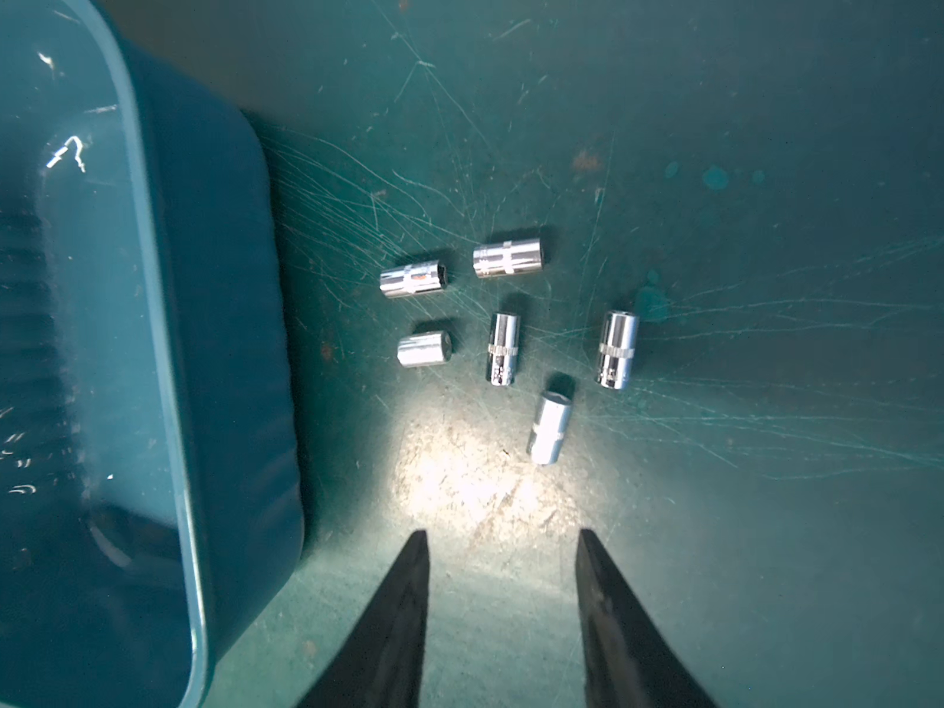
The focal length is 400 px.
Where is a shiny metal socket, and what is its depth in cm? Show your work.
Pixel: (620, 325)
Opposite edges: (611, 388), (621, 312)
Span in the image = √((621 - 611)² + (388 - 312)²) = 77 px
Actual span ≈ 2.6 cm
Distance from the camera = focal length · actual span / span in the image = 400 · 2.6 / 77 = 13.5 cm
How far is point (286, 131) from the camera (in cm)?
17.6
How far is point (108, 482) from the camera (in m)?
0.220
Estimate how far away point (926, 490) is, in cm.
13.4
